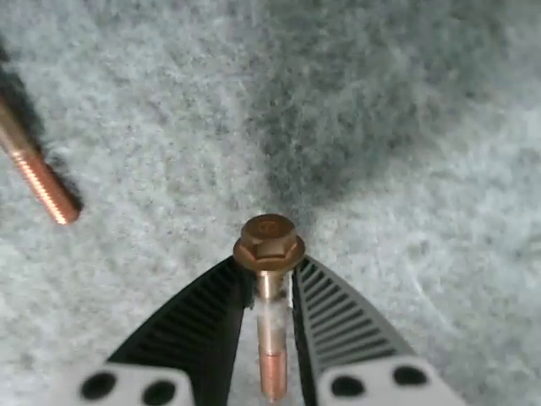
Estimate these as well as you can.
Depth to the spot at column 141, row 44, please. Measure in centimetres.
The spot at column 141, row 44 sits about 11 cm away.
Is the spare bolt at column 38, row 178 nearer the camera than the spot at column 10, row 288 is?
Yes
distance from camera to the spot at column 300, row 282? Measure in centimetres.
I'd estimate 11 cm.
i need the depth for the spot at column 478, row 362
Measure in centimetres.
The camera is 16 cm from the spot at column 478, row 362.
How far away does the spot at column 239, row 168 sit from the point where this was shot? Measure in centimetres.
About 12 cm.
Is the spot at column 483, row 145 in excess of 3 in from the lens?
Yes
